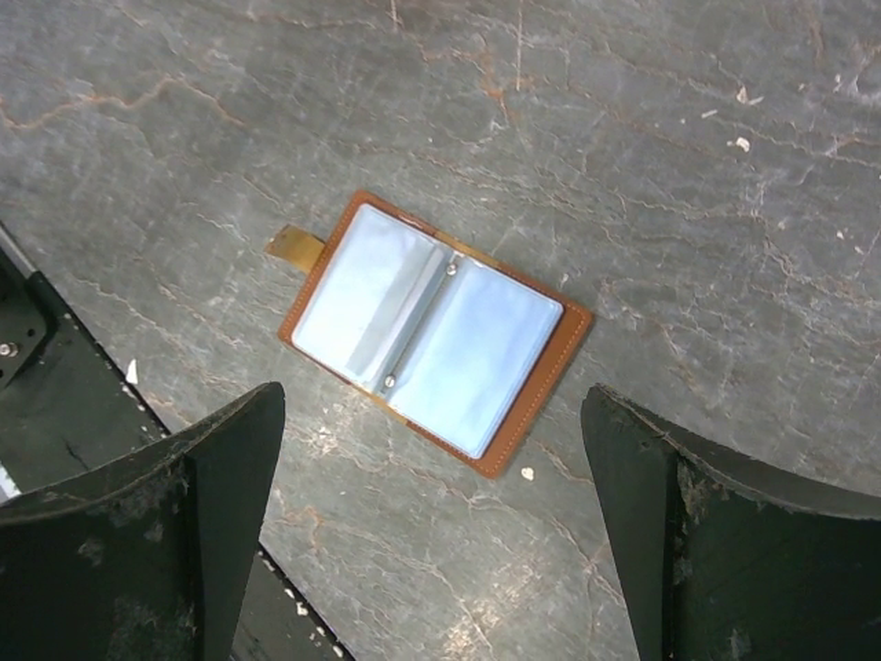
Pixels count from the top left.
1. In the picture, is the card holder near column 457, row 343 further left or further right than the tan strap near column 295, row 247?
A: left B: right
B: right
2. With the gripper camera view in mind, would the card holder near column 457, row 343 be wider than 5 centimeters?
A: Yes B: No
A: Yes
